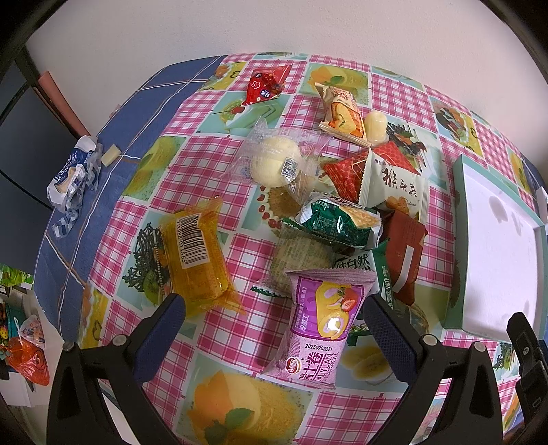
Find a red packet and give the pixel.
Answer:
[265,84]

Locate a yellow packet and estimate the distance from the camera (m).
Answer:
(197, 260), 0.154 m

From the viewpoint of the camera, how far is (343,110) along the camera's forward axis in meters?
0.204

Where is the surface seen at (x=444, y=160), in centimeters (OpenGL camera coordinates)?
(24.7, 10.9, -21.4)

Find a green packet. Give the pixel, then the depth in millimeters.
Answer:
[339,223], 149 millimeters

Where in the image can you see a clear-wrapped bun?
[277, 161]

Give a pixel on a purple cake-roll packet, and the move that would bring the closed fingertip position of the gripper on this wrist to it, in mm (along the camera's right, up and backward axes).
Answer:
(320, 329), offset (31, -25, 7)

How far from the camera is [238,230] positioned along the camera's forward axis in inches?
8.10

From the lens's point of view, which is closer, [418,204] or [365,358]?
[365,358]

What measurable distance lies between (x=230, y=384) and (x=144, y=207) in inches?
8.72

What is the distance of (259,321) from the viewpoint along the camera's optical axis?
0.571ft

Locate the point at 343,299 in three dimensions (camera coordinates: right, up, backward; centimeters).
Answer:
(4.5, -4.1, -12.6)

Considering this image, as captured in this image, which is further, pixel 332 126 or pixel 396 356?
pixel 332 126

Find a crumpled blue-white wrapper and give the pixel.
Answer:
(74,175)

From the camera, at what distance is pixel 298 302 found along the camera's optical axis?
129mm

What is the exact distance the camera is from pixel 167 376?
0.519 ft

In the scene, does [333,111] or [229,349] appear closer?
[229,349]

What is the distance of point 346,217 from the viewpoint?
14.6cm

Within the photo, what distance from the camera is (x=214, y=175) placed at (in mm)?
232

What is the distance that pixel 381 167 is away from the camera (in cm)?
18.1

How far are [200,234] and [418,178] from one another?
227 millimetres

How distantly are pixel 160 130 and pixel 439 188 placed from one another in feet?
1.378

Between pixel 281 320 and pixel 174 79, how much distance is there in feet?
1.757
